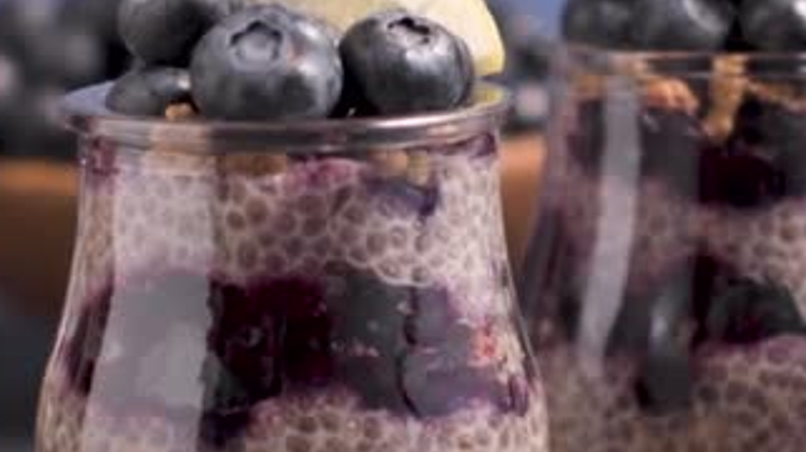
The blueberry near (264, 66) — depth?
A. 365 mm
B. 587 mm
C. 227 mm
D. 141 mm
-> A. 365 mm
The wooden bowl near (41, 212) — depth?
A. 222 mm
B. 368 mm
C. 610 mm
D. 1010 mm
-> C. 610 mm
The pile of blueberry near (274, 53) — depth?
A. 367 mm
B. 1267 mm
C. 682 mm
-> A. 367 mm
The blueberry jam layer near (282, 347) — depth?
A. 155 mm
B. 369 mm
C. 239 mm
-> B. 369 mm
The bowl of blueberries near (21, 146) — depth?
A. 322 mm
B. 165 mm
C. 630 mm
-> C. 630 mm
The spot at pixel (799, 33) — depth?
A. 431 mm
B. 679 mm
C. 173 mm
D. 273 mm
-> A. 431 mm
